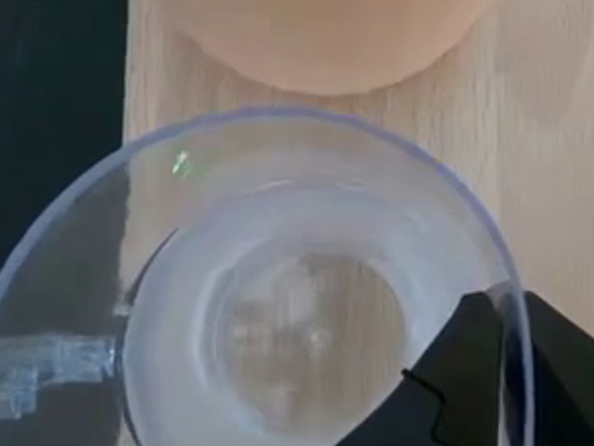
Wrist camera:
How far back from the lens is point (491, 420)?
2.5 inches
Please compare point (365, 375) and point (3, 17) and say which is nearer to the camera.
point (365, 375)
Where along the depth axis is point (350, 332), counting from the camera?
6.2 inches
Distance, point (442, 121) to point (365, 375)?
2.6 inches
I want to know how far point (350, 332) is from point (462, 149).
2.1 inches
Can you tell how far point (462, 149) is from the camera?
6.4 inches
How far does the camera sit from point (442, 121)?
6.4 inches
